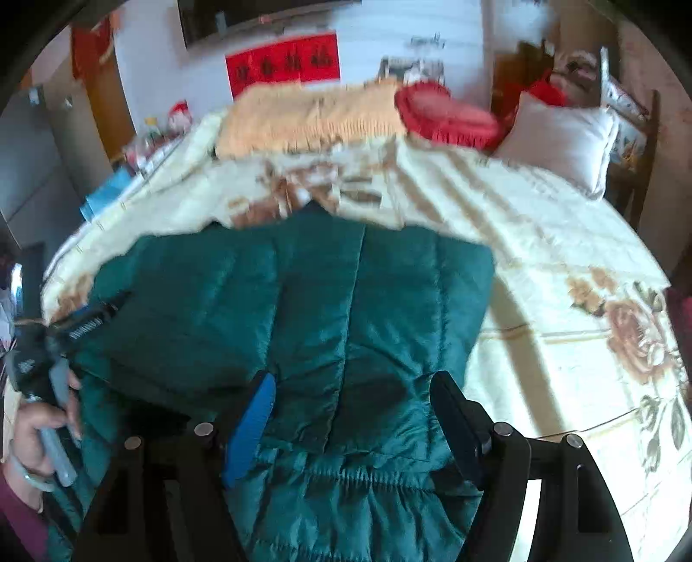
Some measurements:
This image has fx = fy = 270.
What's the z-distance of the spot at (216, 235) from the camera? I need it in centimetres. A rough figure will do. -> 21 cm or so.
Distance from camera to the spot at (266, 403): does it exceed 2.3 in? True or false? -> True
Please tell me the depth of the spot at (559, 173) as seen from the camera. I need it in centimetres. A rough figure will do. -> The camera is 44 cm from the spot at (559, 173).
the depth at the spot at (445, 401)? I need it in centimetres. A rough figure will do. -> 9 cm or so.
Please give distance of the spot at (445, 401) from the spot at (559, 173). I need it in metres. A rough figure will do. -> approx 0.69 m
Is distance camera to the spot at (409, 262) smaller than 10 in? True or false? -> True
